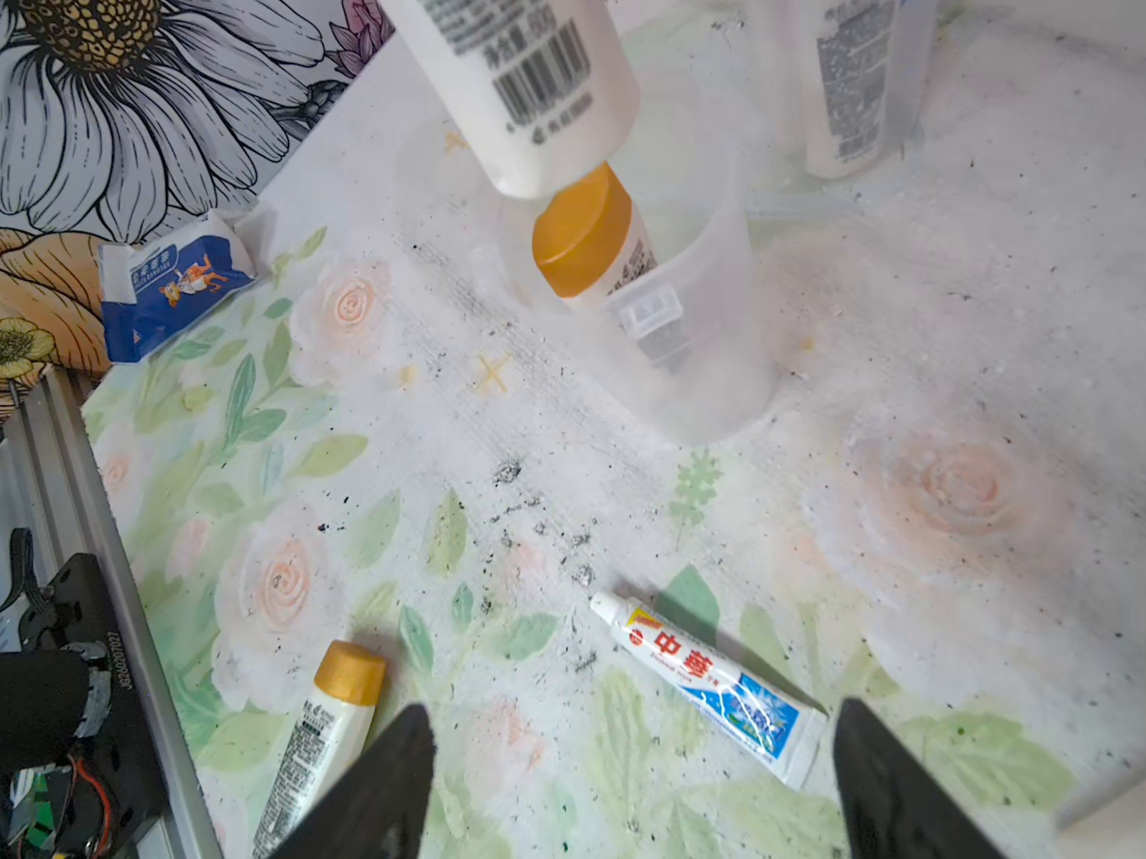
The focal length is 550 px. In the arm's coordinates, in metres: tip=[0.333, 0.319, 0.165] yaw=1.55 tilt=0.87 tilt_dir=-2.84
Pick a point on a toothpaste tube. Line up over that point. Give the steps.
Toothpaste tube: at (772, 724)
Spot straight below the gripper: (761, 667)
Error right in the image ≈ 0.004 m
Error up in the image ≈ -0.019 m
Image right, in the arm's axes = (cos(yaw), sin(yaw)) = (cos(1.55), sin(1.55)) = (0.021, 1.000)
Image up, in the arm's axes = (-sin(yaw), cos(yaw)) = (-1.000, 0.021)
Move = error right * image right + error up * image up = 0.004 * (0.021, 1.000) + (-0.019) * (-1.000, 0.021) = (0.019, 0.004) m
New position = tip + move = (0.333, 0.319) + (0.019, 0.004) = (0.352, 0.323) m
Length of the move = sqrt(0.019^2 + 0.004^2) = 0.019 m
Already lined up (within 0.02 m)? 0.019 < 0.02, so yes
